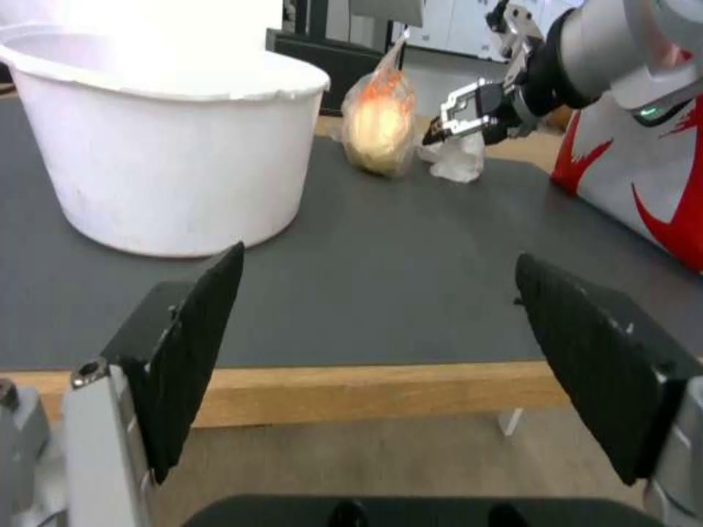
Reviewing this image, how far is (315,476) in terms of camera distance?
1067 mm

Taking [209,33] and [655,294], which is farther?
[209,33]

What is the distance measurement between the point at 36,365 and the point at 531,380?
24.9 centimetres

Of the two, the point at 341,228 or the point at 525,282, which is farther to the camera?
the point at 341,228

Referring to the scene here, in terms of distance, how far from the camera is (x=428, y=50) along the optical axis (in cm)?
258.5

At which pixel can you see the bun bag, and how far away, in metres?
(381, 124), 0.389 metres

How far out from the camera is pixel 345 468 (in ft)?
3.623

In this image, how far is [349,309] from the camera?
0.219 m

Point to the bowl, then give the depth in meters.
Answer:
[168,147], 0.187 meters

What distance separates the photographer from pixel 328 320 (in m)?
0.208

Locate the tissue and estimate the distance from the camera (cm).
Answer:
(458,157), 43.6 cm

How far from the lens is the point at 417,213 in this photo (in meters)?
0.346

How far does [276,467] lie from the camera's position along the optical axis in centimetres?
107.3

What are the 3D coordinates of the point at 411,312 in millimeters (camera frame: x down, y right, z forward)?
(24, 40, 227)

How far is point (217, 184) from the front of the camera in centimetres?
21.0

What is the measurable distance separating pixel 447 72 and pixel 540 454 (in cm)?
228.5

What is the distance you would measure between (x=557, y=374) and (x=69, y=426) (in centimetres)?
12.0

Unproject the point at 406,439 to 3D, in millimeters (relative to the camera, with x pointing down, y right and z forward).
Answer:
(458, 198, 1214)

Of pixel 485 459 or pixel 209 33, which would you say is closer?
pixel 209 33
